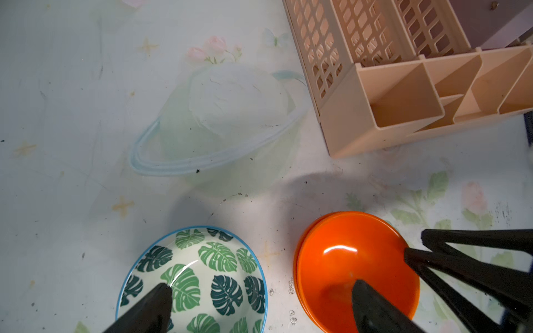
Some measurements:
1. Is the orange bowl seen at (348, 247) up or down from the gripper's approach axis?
down
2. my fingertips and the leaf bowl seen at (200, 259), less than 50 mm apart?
Nope
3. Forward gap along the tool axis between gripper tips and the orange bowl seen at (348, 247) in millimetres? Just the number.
89
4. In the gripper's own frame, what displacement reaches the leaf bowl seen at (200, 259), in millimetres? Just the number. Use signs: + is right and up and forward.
[-66, -80, 80]
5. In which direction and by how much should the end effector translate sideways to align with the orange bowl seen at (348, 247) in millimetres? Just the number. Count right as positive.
97
